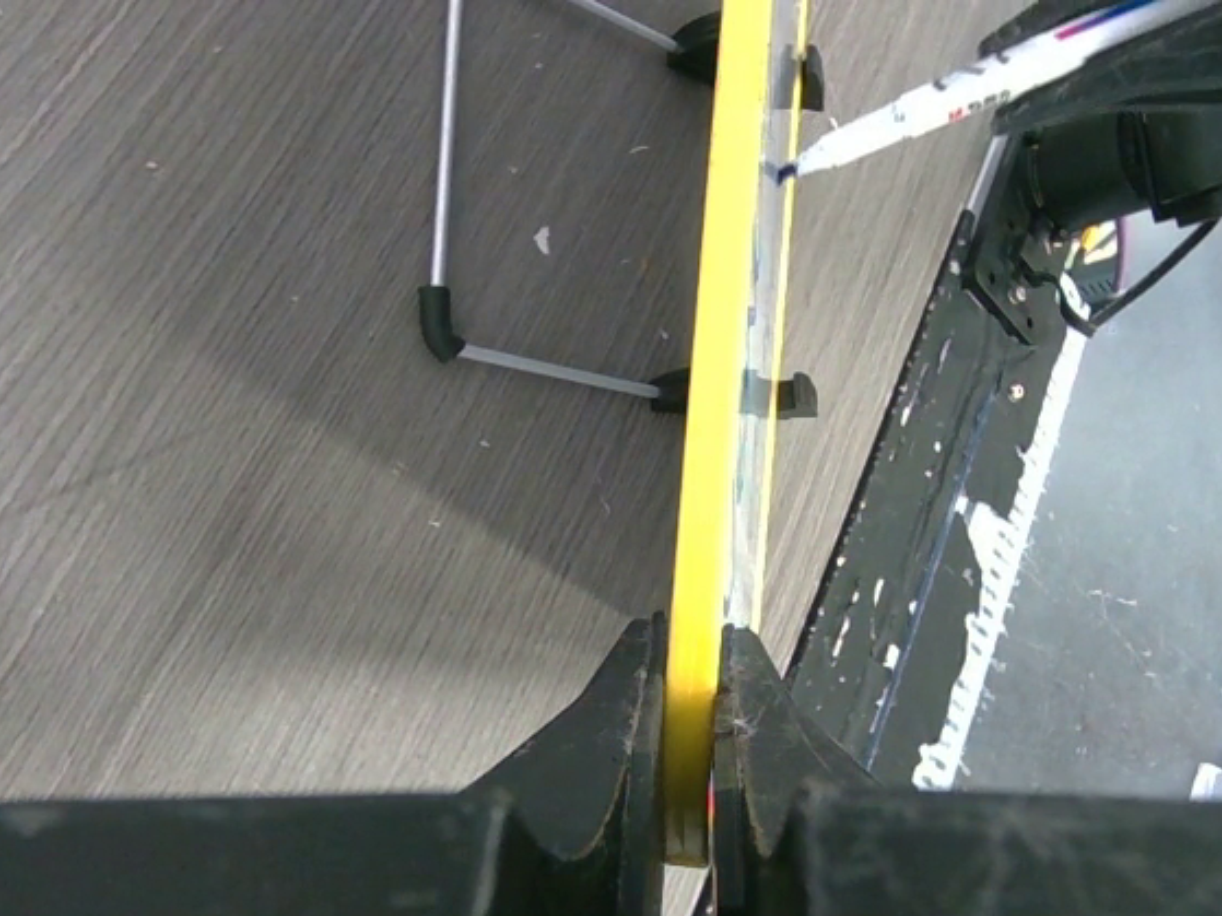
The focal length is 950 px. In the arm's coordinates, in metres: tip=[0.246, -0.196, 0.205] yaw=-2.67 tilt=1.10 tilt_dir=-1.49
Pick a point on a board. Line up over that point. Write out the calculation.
Board: pixel (726, 479)
Spot straight below the gripper: (331, 631)
Offset right in the image ≈ -0.016 m, ignoring height (the point only appears right of the landing spot because of the viewpoint)
Offset up in the image ≈ 0.021 m
Image right, in the arm's axes = (cos(yaw), sin(yaw)) = (cos(-2.67), sin(-2.67)) = (-0.891, -0.454)
Image up, in the arm's axes = (-sin(yaw), cos(yaw)) = (0.454, -0.891)
Move = offset right * image right + offset up * image up = -0.016 * (-0.891, -0.454) + 0.021 * (0.454, -0.891) = (0.024, -0.011) m
Goal = tip + move = (0.246, -0.196) + (0.024, -0.011) = (0.270, -0.207) m
Distance to move = sqrt(0.024^2 + (-0.011)^2) = 0.026 m
Already lined up (within 0.02 m)? 0.026 >= 0.02, so no
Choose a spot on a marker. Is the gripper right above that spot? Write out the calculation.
Marker: pixel (1041, 60)
Spot straight below the gripper: (331, 631)
Offset right in the image ≈ 0.091 m
Offset up in the image ≈ 0.126 m
Image right, in the arm's axes = (cos(yaw), sin(yaw)) = (cos(-2.67), sin(-2.67)) = (-0.891, -0.454)
Image up, in the arm's axes = (-sin(yaw), cos(yaw)) = (0.454, -0.891)
Move = offset right * image right + offset up * image up = 0.091 * (-0.891, -0.454) + 0.126 * (0.454, -0.891) = (-0.024, -0.154) m
Goal = tip + move = (0.246, -0.196) + (-0.024, -0.154) = (0.222, -0.350) m
Distance to move = sqrt((-0.024)^2 + (-0.154)^2) = 0.156 m
Lined up (within 0.02 m)? 0.156 >= 0.02, so no
